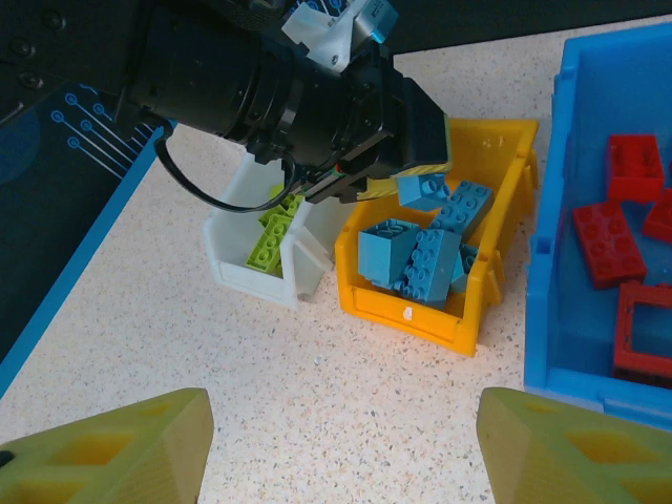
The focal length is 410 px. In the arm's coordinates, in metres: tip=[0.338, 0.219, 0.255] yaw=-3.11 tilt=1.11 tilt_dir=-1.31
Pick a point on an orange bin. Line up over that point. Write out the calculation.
Orange bin: at (494, 152)
Going straight down, the gripper lands at: (490, 491)
Gap right in the image ≈ 0.060 m
Gap up in the image ≈ 0.243 m
Image right, in the arm's axes = (cos(yaw), sin(yaw)) = (cos(-3.11), sin(-3.11)) = (-1.000, -0.032)
Image up, in the arm's axes = (-sin(yaw), cos(yaw)) = (0.032, -1.000)
Move = gap right × image right + gap up × image up = 0.060 × (-1.000, -0.032) + 0.243 × (0.032, -1.000) = (-0.052, -0.245) m
New position = tip + move = (0.338, 0.219) + (-0.052, -0.245) = (0.286, -0.026) m
Distance to move = √((-0.052)² + (-0.245)²) = 0.250 m
Lined up before moving (within 0.02 m)? 0.250 ≥ 0.02, so no
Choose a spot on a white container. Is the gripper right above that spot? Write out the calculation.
White container: at (232, 233)
Going straight down, the gripper lands at: (490, 491)
Gap right in the image ≈ -0.211 m
Gap up in the image ≈ 0.246 m
Image right, in the arm's axes = (cos(yaw), sin(yaw)) = (cos(-3.11), sin(-3.11)) = (-1.000, -0.032)
Image up, in the arm's axes = (-sin(yaw), cos(yaw)) = (0.032, -1.000)
Move = gap right × image right + gap up × image up = -0.211 × (-1.000, -0.032) + 0.246 × (0.032, -1.000) = (0.219, -0.239) m
New position = tip + move = (0.338, 0.219) + (0.219, -0.239) = (0.557, -0.020) m
Distance to move = √(0.219² + (-0.239)²) = 0.324 m
Lined up (within 0.02 m)? 0.324 ≥ 0.02, so no
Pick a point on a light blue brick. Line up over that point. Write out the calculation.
Light blue brick: at (425, 193)
Going straight down, the gripper lands at: (490, 491)
Gap right in the image ≈ 0.007 m, after correcting for the viewing angle (in raw pixels, the point is left of the landing spot)
Gap up in the image ≈ 0.167 m
Image right, in the arm's axes = (cos(yaw), sin(yaw)) = (cos(-3.11), sin(-3.11)) = (-1.000, -0.032)
Image up, in the arm's axes = (-sin(yaw), cos(yaw)) = (0.032, -1.000)
Move = gap right × image right + gap up × image up = 0.007 × (-1.000, -0.032) + 0.167 × (0.032, -1.000) = (-0.002, -0.167) m
New position = tip + move = (0.338, 0.219) + (-0.002, -0.167) = (0.336, 0.052) m
Distance to move = √((-0.002)² + (-0.167)²) = 0.167 m
Lined up before moving (within 0.02 m)? 0.167 ≥ 0.02, so no
